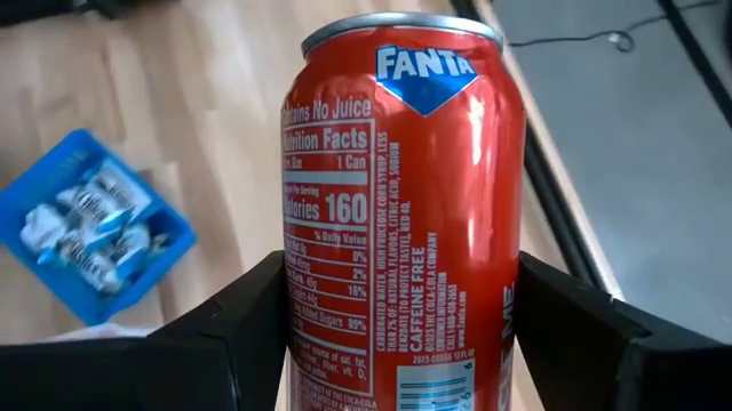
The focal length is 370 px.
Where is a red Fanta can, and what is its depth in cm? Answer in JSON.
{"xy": [403, 110], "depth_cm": 7.4}
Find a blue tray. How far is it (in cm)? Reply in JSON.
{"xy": [80, 152], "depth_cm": 35.4}
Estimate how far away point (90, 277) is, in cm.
33.5
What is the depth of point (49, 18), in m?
0.435
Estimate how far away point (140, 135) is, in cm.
40.7
